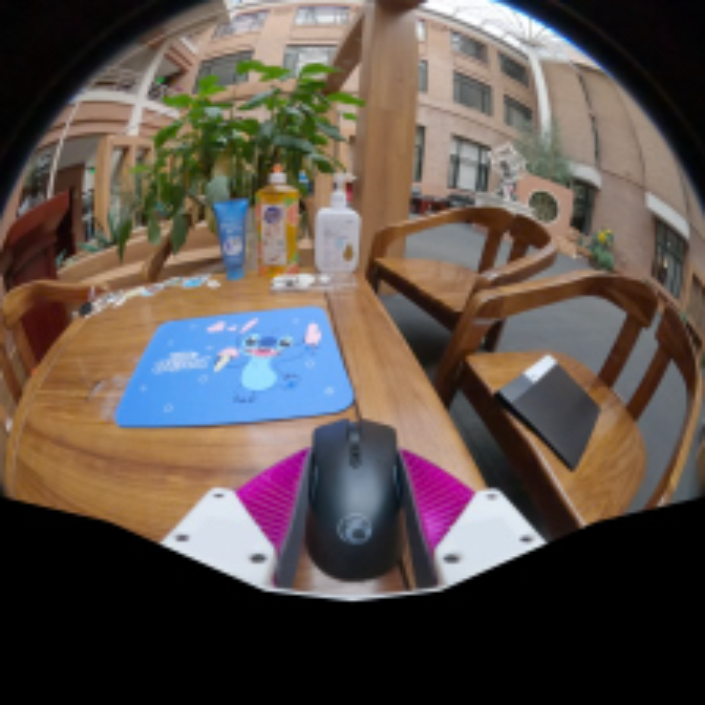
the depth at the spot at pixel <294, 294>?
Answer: roughly 0.45m
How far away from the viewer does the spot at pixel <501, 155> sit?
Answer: roughly 4.23m
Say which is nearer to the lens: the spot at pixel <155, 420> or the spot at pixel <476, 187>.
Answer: the spot at pixel <155, 420>
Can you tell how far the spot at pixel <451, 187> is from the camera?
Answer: roughly 6.32m
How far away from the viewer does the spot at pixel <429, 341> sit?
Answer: roughly 1.43m
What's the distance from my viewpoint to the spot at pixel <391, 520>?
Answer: roughly 0.12m
